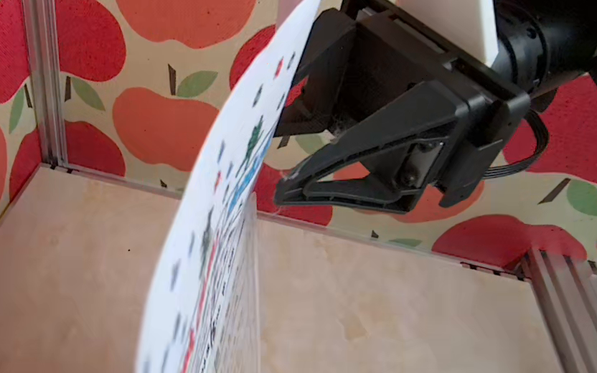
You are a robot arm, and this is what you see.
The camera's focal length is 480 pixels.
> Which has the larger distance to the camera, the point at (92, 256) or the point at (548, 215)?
the point at (548, 215)
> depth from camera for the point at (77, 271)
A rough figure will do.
56 cm
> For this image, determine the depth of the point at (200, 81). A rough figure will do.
67 cm
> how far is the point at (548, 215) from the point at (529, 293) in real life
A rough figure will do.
10 cm
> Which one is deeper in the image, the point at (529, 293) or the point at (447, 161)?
the point at (529, 293)
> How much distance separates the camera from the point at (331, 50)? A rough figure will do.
25 cm
